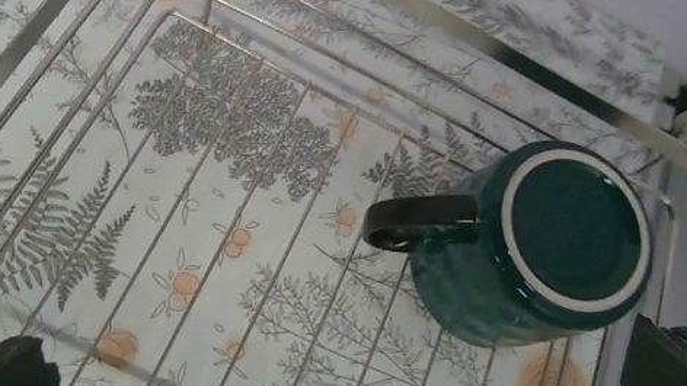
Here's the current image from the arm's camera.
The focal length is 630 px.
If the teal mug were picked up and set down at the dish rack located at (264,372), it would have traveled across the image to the left.
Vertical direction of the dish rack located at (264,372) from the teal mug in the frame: down
